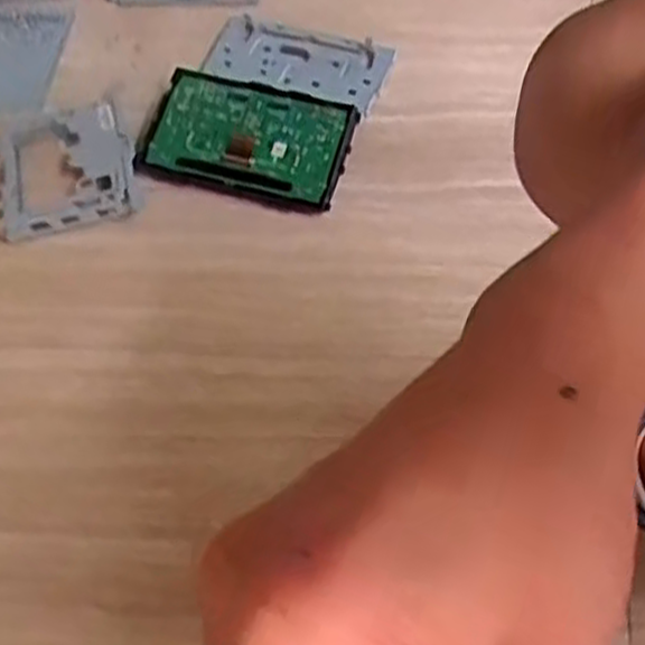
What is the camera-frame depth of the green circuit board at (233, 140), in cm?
84.7
